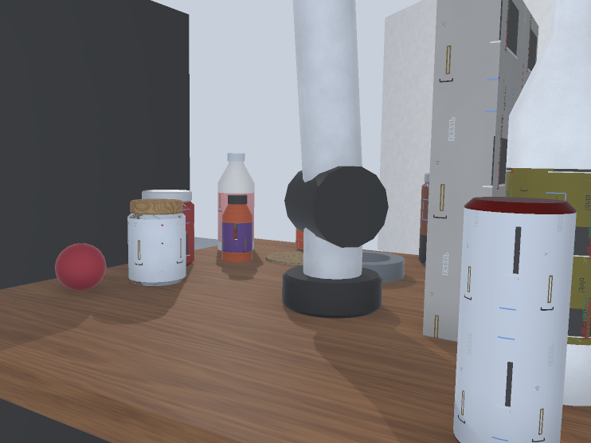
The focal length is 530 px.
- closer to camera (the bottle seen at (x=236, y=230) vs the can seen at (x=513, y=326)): can
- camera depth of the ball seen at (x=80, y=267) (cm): 58
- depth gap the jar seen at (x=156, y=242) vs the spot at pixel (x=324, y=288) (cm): 11
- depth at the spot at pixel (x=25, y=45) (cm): 80
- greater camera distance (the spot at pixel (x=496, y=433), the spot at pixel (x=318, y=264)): spot at pixel (x=318, y=264)
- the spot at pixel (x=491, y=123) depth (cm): 43
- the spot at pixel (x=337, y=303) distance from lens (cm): 51
